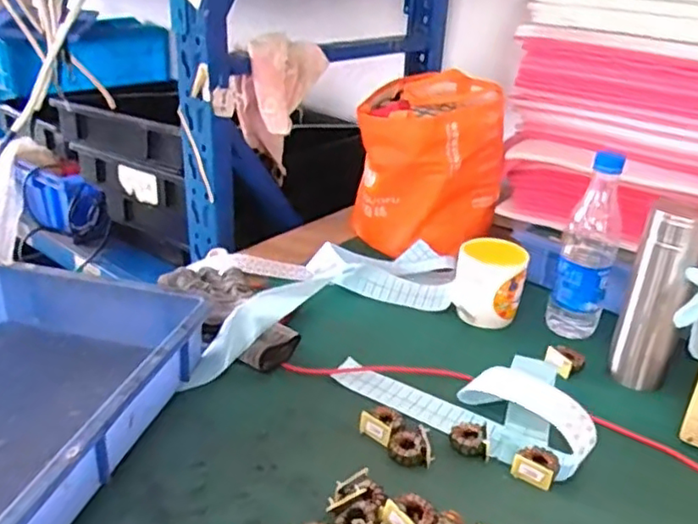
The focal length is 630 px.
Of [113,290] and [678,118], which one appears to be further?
[678,118]

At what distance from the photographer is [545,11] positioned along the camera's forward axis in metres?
0.895

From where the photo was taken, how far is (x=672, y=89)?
0.804 m

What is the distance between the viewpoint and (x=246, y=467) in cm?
56.0

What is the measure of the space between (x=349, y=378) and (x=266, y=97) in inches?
17.19

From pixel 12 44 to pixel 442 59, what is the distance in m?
0.948

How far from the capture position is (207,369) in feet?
2.226

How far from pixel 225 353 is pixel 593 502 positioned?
0.386 metres

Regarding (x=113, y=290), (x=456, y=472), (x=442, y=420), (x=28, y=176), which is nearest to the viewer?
(x=456, y=472)

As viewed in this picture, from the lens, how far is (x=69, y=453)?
1.521ft

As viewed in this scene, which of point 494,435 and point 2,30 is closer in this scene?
point 494,435

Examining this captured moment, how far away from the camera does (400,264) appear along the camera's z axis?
3.027ft

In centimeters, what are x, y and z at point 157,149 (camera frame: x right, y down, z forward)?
(-31.2, -18.3, 103.1)

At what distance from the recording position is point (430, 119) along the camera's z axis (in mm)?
833

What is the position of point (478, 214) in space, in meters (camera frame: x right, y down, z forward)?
(0.193, -0.072, 0.949)

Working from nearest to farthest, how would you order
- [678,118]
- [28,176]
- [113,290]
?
[113,290] → [678,118] → [28,176]

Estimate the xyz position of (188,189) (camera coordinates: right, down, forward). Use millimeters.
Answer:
(-240, -108, 945)

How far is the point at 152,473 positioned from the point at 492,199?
616 mm

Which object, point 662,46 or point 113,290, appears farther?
point 662,46

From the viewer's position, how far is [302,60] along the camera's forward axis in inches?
37.89

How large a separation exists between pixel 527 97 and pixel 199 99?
0.477m

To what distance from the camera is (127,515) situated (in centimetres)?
50.9

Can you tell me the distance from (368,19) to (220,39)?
2.437 feet
